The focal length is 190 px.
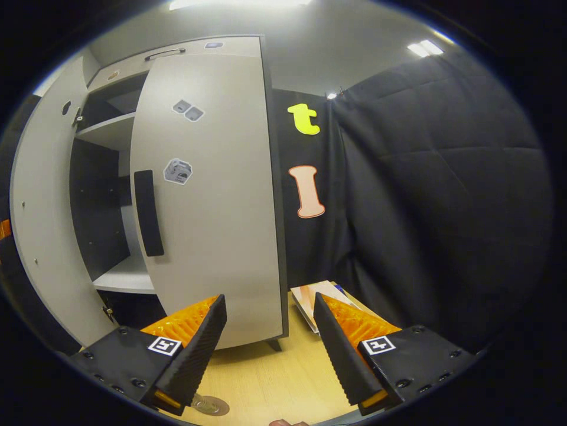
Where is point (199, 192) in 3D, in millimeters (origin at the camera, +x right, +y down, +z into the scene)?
(-144, -41, 296)

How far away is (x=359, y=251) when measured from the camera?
986 millimetres

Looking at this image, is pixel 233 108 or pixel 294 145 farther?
pixel 294 145

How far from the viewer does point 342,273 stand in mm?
1061

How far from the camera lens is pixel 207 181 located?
298 millimetres

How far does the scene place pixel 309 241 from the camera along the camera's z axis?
38.54 inches

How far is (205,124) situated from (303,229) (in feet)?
2.551

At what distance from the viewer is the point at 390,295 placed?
31.59 inches

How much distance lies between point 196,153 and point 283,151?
72.8 centimetres

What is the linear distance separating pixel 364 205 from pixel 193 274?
90.2cm

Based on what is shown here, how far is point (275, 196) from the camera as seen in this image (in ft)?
1.147

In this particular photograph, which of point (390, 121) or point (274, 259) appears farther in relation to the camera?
point (390, 121)

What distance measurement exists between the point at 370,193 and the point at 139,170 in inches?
38.43

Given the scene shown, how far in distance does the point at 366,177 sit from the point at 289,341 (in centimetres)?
93.2

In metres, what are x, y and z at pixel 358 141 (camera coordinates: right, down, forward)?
(0.432, -0.456, 0.930)

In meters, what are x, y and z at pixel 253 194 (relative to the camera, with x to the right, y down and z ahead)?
(-0.054, -0.037, 0.333)

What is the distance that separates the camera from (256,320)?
37.1 cm

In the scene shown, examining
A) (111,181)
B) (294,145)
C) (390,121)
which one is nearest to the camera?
(111,181)

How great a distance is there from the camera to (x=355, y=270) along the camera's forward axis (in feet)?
3.394

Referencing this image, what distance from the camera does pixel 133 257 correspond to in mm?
519

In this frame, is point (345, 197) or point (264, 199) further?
point (345, 197)

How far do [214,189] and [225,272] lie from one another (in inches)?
7.05

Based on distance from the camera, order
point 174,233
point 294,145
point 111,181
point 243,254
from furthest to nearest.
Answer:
1. point 294,145
2. point 111,181
3. point 243,254
4. point 174,233
